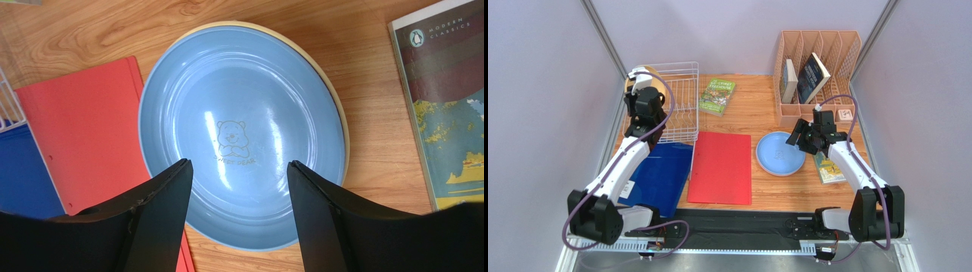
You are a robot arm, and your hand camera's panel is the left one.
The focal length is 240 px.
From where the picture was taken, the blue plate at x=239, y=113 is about 222 mm away.
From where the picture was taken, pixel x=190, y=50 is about 209 mm away.
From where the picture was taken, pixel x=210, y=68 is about 218 mm away.
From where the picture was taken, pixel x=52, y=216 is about 472 mm away.
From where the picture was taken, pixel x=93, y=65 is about 312 mm away.
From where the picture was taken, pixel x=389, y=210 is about 72 mm away.
